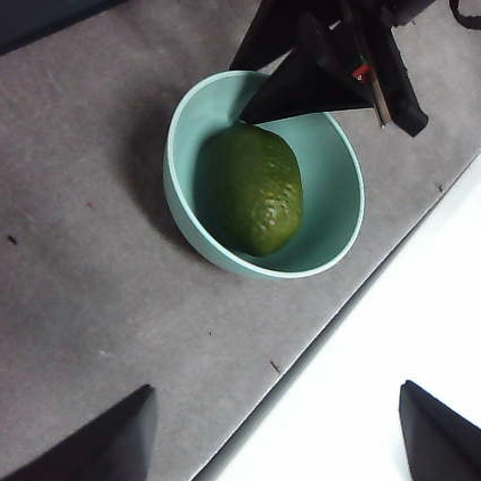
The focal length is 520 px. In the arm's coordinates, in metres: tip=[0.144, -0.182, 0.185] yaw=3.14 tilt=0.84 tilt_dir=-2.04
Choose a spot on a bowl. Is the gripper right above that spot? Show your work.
Bowl: pixel (345, 244)
Going straight down, the gripper lands at: (137, 439)
Error right in the picture ≈ 0.091 m
Error up in the picture ≈ 0.099 m
Picture right, in the arm's axes = (cos(yaw), sin(yaw)) = (cos(3.14), sin(3.14)) = (-1.000, 0.002)
Picture up, in the arm's axes = (-sin(yaw), cos(yaw)) = (-0.002, -1.000)
Move = error right * picture right + error up * picture up = 0.091 * (-1.000, 0.002) + 0.099 * (-0.002, -1.000) = (-0.091, -0.099) m
Goal = tip + move = (0.144, -0.182) + (-0.091, -0.099) = (0.053, -0.281) m
Distance to move = sqrt((-0.091)^2 + (-0.099)^2) = 0.134 m
Lined up (within 0.02 m)? 0.134 >= 0.02, so no
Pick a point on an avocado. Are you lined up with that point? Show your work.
Avocado: pixel (252, 187)
Going straight down, the gripper lands at: (137, 439)
Error right in the picture ≈ 0.039 m
Error up in the picture ≈ 0.127 m
Picture right, in the arm's axes = (cos(yaw), sin(yaw)) = (cos(3.14), sin(3.14)) = (-1.000, 0.002)
Picture up, in the arm's axes = (-sin(yaw), cos(yaw)) = (-0.002, -1.000)
Move = error right * picture right + error up * picture up = 0.039 * (-1.000, 0.002) + 0.127 * (-0.002, -1.000) = (-0.039, -0.127) m
Goal = tip + move = (0.144, -0.182) + (-0.039, -0.127) = (0.105, -0.309) m
Distance to move = sqrt((-0.039)^2 + (-0.127)^2) = 0.133 m
Lined up (within 0.02 m)? 0.133 >= 0.02, so no
